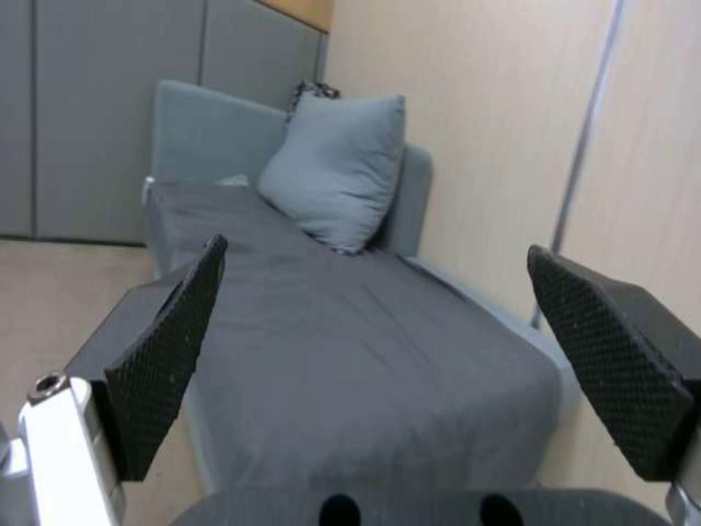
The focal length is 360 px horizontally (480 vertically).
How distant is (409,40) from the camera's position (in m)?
1.318

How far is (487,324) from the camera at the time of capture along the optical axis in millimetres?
817

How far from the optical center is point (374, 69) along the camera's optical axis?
1.482 meters

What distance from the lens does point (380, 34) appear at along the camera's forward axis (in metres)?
1.462

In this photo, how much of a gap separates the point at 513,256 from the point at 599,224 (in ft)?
0.684

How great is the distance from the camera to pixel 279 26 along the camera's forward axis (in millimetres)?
1680

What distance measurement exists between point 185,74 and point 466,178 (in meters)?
1.223

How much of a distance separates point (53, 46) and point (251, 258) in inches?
45.27

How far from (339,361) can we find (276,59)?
1.483 m

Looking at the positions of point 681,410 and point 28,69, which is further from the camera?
point 28,69

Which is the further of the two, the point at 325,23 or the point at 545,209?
the point at 325,23

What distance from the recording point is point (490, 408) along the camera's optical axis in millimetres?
584

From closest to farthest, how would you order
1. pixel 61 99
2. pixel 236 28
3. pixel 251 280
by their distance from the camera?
pixel 251 280
pixel 61 99
pixel 236 28

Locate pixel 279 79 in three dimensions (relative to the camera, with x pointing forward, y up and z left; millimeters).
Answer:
(1743, 681, 360)

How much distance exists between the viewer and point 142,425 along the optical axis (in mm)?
79

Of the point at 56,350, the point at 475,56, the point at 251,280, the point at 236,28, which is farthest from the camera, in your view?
the point at 236,28

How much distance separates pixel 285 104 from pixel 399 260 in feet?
3.362

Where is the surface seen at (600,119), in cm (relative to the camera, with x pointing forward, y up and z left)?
(80.8, 24.9, -56.5)

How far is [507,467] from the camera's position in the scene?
65.1 cm

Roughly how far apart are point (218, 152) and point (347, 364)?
3.902 feet

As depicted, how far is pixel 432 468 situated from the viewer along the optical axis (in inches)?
19.97

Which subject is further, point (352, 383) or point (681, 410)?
point (352, 383)

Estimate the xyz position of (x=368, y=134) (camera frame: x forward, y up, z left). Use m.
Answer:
(1.079, 0.296, -0.047)
